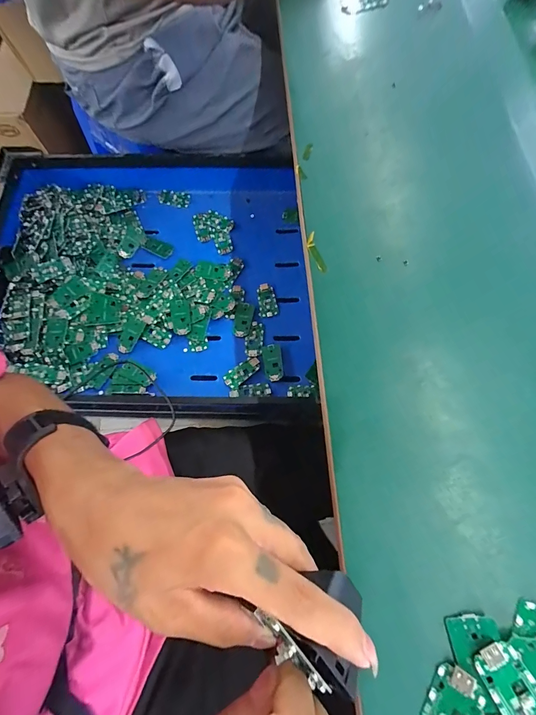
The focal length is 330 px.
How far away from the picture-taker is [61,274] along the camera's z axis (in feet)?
1.855

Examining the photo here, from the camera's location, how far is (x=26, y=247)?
1.904 ft

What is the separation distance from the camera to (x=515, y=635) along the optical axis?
0.230 meters

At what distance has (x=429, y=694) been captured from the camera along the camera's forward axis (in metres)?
0.227

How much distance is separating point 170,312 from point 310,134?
33.9 centimetres

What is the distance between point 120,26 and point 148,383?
52.1cm

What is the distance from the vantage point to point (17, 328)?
1.777ft

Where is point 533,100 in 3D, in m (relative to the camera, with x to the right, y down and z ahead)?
(0.330, -0.319, 0.406)

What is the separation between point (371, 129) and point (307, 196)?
11.6cm

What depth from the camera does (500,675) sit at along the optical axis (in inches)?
8.66

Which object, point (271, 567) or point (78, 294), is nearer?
point (271, 567)

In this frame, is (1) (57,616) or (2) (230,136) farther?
(2) (230,136)

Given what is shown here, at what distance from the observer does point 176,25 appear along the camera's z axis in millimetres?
493

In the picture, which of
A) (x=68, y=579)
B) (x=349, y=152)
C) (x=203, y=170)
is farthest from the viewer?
(x=203, y=170)

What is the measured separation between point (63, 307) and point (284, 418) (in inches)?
16.31

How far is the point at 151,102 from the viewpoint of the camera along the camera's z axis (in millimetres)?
528

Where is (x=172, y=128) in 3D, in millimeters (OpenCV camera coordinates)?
(-168, -404, 578)

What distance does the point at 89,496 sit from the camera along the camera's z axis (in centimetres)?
18.0

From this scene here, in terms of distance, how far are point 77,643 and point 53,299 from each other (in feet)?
1.568

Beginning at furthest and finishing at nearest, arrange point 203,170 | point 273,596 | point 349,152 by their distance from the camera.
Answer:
1. point 203,170
2. point 349,152
3. point 273,596

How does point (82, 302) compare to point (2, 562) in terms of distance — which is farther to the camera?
point (82, 302)

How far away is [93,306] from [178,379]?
0.646 feet

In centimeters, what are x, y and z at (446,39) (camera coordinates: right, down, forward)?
(23.9, -42.4, 43.7)
